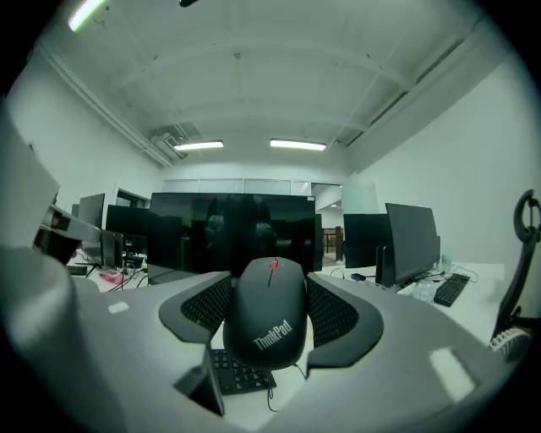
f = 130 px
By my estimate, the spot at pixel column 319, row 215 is 0.80 metres from the camera.
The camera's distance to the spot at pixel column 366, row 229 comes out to 0.76 metres.
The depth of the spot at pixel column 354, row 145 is 2.97 metres.
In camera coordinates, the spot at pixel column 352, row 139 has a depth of 3.03 metres.
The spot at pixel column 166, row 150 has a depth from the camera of 2.54 metres.
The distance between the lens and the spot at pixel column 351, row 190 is 2.90 metres.
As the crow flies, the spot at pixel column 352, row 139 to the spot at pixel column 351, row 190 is 1.60 metres.
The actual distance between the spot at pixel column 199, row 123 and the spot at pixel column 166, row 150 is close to 1.11 metres.
